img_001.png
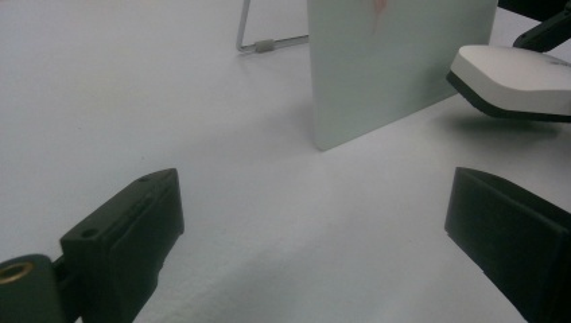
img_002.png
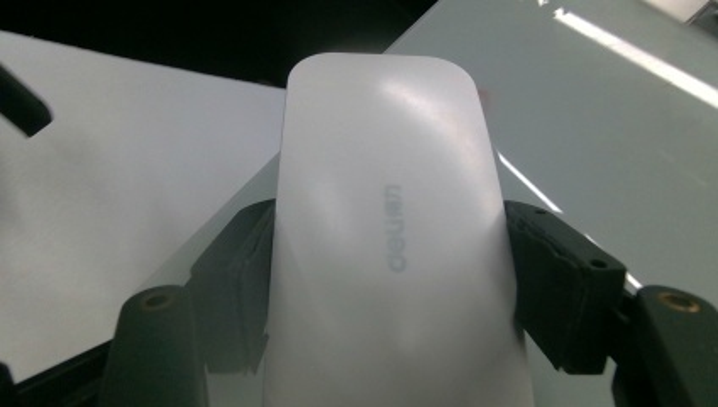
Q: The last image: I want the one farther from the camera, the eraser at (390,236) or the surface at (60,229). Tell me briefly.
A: The surface at (60,229) is more distant.
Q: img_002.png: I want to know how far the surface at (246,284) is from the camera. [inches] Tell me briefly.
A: Roughly 2.8 inches from the viewpoint.
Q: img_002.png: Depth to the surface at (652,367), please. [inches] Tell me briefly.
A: The surface at (652,367) sits about 2.1 inches away.
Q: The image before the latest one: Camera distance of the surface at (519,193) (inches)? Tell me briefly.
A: 2.8 inches or so.
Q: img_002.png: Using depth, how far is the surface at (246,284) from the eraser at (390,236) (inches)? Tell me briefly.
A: Estimated: 1.3 inches.
